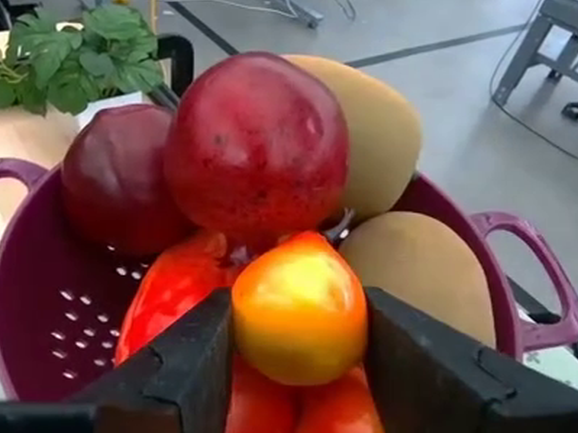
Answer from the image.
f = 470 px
Query: Camera-to-orange fruit near <299, 312> range?
Result: I'd estimate 90 mm.
Query: Tell me how far it is between the purple bowl near <21, 296> and the orange fruit near <299, 312>.
Result: roughly 81 mm
Query: The spot at <67, 38> or the purple bowl near <21, 296>, farther from camera?
Result: The farther one is the spot at <67, 38>.
Query: Range to the spot at <90, 293>?
Result: About 147 mm from the camera.
Query: How far is the spot at <186, 355> to the spot at <438, 244>?
Result: Close to 91 mm.
Query: Would the spot at <438, 244> be more than 70 mm from the camera in this shot? True or false?
Result: true
Query: Compare the spot at <55, 62> with the spot at <222, 251>: which one is closer to the camera?
Result: Should be the spot at <222, 251>.
Query: How far do you reckon the spot at <222, 251> is from the spot at <67, 38>?
Result: Best guess: 366 mm.
